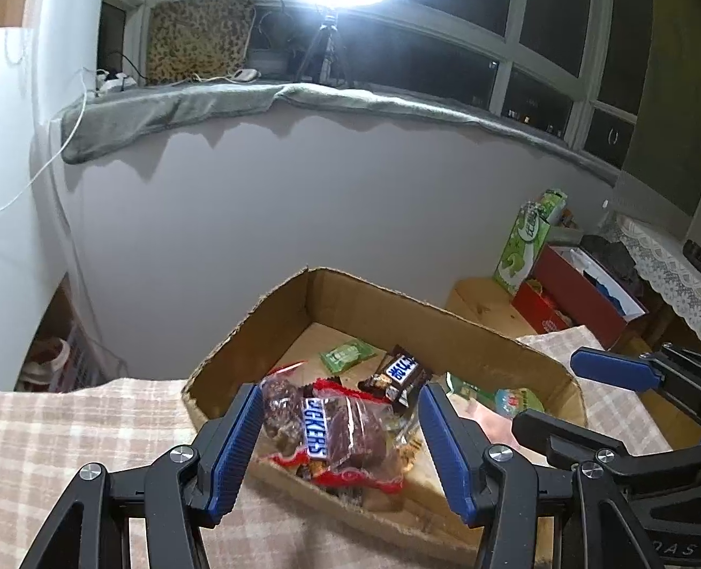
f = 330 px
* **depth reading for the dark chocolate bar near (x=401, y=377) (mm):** 235
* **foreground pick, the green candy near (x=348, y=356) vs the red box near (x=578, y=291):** green candy
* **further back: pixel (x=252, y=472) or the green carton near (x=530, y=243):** green carton near (x=530, y=243)
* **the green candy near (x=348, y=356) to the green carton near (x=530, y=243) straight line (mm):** 725
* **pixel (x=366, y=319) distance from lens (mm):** 291
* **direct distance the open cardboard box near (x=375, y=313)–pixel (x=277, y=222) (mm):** 402
